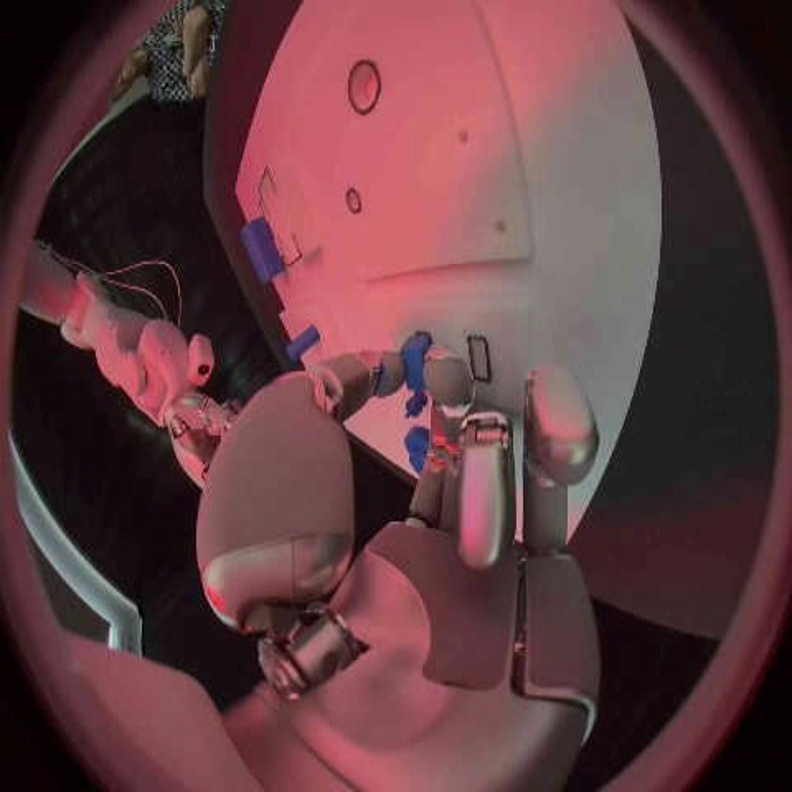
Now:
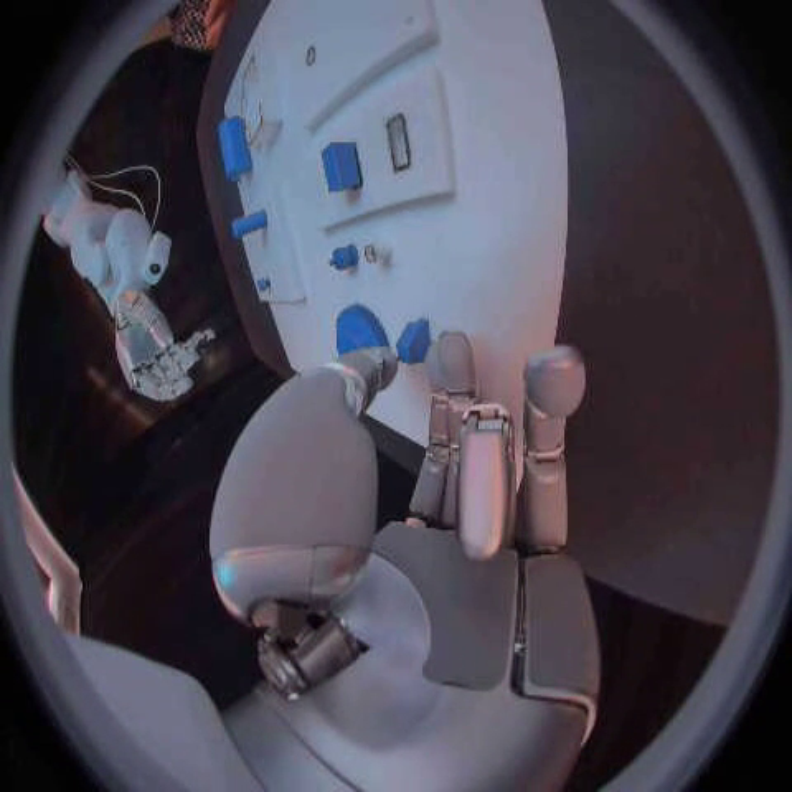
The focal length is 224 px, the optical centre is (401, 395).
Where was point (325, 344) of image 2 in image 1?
[389, 433]
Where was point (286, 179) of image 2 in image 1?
[335, 304]
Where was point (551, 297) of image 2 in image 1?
[593, 478]
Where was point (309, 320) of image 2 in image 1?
[370, 413]
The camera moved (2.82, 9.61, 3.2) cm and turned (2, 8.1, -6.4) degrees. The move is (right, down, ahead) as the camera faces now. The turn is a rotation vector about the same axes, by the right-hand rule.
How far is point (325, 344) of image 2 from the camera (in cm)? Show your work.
In image 1: (389, 433)
Lens distortion: too large to triangulate
Depth by eye ≈ 25.6 cm
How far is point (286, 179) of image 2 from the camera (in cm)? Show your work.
In image 1: (335, 304)
Lens distortion: too large to triangulate
Depth by eye ≈ 15.9 cm
